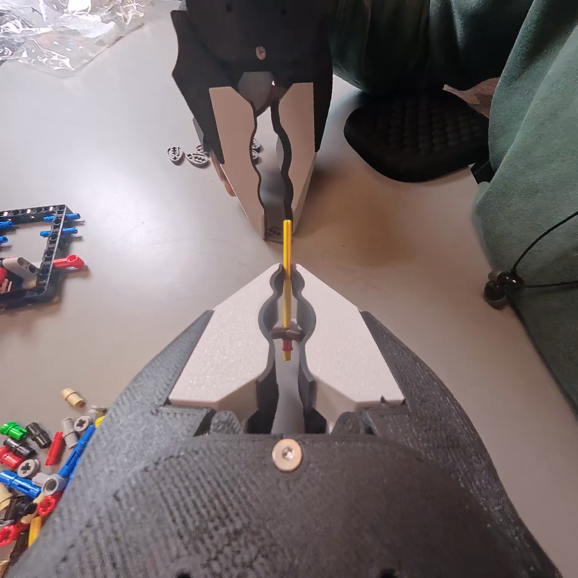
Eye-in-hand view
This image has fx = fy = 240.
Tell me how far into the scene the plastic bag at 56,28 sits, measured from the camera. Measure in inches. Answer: Close to 12.6 inches.
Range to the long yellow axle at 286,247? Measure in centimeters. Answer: About 14.1 centimeters from the camera.
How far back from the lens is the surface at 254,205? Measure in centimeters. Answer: Its depth is about 18.5 centimeters.
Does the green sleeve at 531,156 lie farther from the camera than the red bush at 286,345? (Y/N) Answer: Y
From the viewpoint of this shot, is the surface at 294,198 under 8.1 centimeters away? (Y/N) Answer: N
